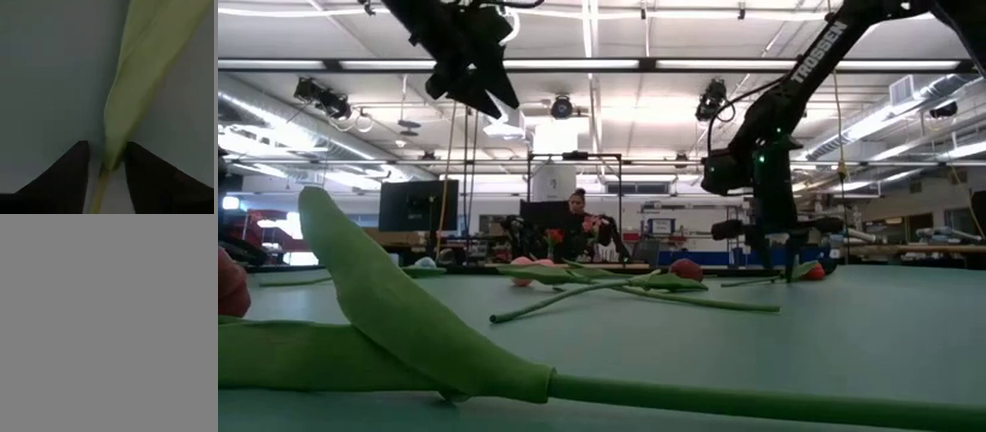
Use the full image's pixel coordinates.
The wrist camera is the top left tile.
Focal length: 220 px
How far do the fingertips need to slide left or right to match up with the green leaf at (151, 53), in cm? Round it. right: 2
